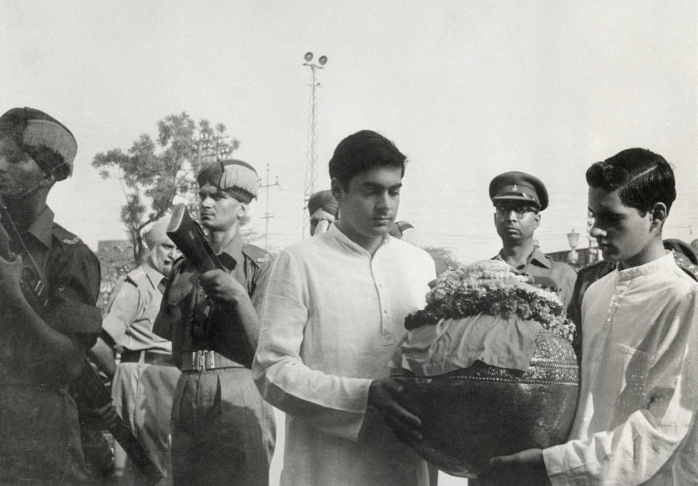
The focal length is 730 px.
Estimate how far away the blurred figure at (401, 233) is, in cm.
627.0
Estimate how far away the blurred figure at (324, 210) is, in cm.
544.5
